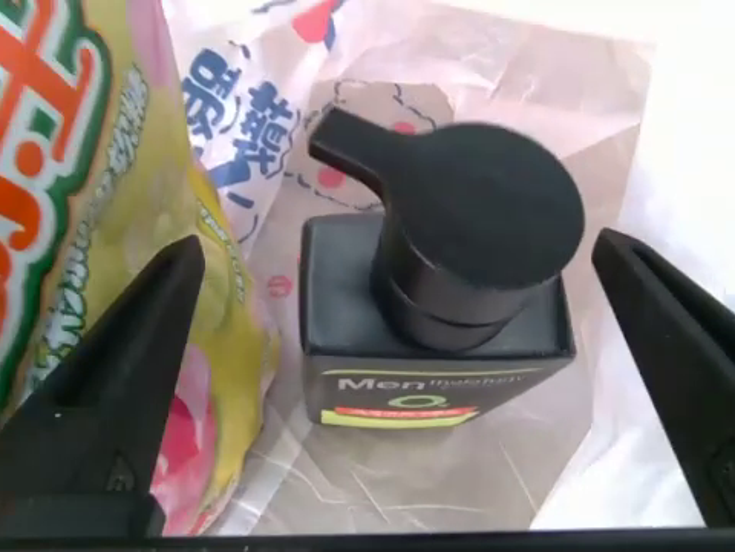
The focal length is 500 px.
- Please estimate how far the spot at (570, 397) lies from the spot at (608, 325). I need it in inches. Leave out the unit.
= 1.5
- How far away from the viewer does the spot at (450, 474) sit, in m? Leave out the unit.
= 0.203
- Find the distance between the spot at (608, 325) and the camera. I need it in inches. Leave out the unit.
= 8.7
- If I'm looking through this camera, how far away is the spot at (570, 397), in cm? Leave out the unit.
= 21.0
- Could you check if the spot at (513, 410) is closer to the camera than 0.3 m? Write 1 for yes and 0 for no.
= 1
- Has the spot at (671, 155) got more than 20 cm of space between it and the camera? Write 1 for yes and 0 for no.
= 1
